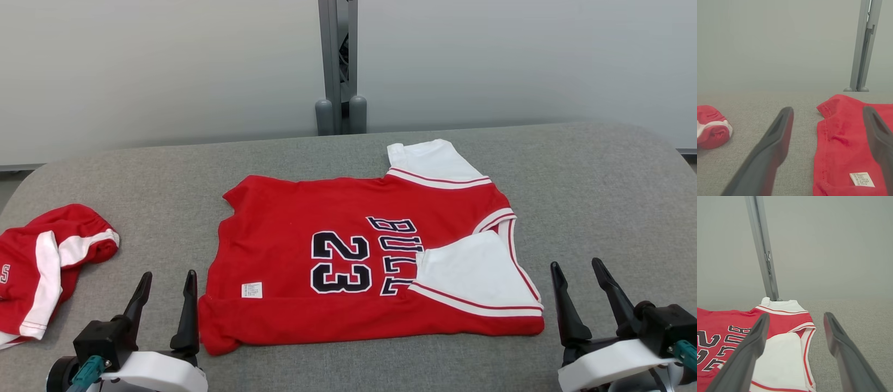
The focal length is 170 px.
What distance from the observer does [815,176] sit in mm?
220

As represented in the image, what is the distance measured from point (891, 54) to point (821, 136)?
21.79 inches

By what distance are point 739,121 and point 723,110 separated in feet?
0.210

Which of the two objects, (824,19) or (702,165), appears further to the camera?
(824,19)

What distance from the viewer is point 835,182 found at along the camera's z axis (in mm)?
207

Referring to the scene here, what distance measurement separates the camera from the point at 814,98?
417mm

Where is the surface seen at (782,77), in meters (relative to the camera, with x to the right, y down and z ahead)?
(-0.049, -0.085, 0.746)

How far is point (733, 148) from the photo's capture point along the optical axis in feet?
0.939

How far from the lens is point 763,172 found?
0.227 ft

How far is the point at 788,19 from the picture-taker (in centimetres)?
63.1

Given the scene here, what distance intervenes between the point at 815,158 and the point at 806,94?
219 millimetres

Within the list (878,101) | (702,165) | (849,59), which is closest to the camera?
(702,165)

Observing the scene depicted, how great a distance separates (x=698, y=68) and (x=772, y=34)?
0.337 m

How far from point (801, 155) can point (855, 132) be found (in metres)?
0.095

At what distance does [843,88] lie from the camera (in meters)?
0.724

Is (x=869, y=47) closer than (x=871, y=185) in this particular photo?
No

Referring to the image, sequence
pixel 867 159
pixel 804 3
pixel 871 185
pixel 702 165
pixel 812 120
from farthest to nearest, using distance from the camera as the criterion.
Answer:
pixel 804 3 → pixel 812 120 → pixel 702 165 → pixel 867 159 → pixel 871 185

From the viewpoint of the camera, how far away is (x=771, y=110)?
375 millimetres

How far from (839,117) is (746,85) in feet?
1.883

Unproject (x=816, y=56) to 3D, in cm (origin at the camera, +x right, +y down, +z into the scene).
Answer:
(8.7, -16.2, 68.4)

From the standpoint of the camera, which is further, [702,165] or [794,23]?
[794,23]

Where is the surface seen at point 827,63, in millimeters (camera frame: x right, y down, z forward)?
(131, -138, 692)

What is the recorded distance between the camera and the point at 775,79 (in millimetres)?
755
